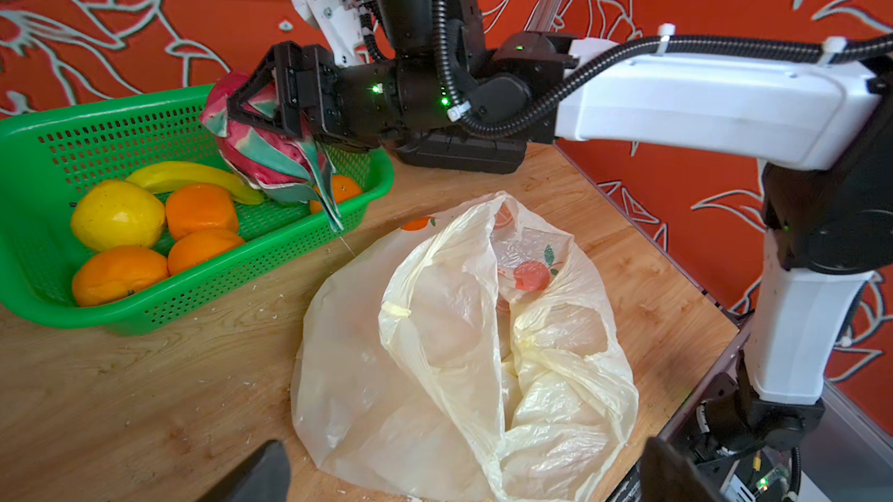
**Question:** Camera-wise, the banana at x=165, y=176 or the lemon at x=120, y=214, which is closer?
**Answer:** the lemon

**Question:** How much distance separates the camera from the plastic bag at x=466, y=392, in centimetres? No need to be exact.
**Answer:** 28 cm

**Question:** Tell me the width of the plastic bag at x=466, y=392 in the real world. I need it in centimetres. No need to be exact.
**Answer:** 36 cm

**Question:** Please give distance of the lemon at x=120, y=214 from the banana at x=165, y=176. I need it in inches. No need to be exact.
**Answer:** 4 in

